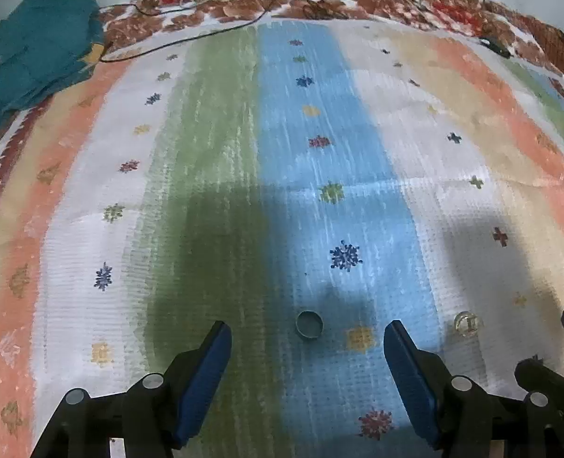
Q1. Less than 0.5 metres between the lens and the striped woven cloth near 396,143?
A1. Yes

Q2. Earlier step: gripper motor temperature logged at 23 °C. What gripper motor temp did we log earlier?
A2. The gripper motor temperature was logged at 23 °C.

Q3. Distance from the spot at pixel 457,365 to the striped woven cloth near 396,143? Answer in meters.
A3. 0.204 metres

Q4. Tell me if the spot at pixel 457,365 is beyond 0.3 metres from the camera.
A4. No

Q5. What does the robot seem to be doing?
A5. It seems to be lining up to pick up a small ring-like item from the cloth.

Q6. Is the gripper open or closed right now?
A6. The gripper is open, with a clear gap between its dark fingers.

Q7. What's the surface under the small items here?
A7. It's a cloth with wide pastel stripes and small flower-like motifs.

